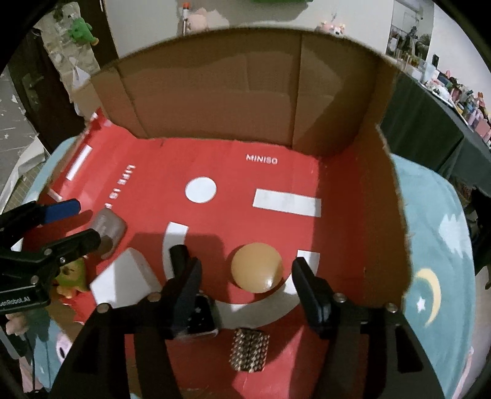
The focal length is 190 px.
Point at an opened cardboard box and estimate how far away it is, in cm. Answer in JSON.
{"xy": [214, 91], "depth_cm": 16.5}
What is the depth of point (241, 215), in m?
0.172
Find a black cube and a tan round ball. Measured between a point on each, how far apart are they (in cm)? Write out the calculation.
Black cube: at (203, 319), depth: about 10.9 cm
Tan round ball: at (257, 268), depth: about 13.0 cm
Offset across the image: about 4.9 cm
Depth offset = 13.0 - 10.9 = 2.1 cm
Distance = sqrt(offset across the image^2 + depth offset^2) = sqrt(4.9^2 + 2.1^2) = 5.3 cm
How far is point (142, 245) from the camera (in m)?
0.159
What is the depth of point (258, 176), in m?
0.192
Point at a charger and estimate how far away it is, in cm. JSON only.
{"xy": [123, 279], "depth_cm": 11.7}
